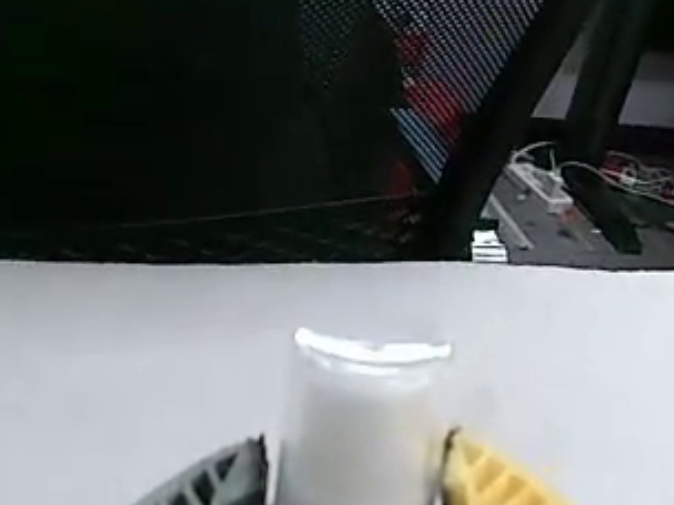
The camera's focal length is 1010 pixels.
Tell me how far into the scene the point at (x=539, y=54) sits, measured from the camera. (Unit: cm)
50 centimeters

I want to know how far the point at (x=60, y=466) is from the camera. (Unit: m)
0.28 meters

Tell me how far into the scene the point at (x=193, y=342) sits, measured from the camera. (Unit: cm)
32 centimeters

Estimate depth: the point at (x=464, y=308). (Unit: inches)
14 inches

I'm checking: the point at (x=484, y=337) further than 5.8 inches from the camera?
yes

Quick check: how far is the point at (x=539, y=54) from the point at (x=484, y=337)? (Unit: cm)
21 centimeters

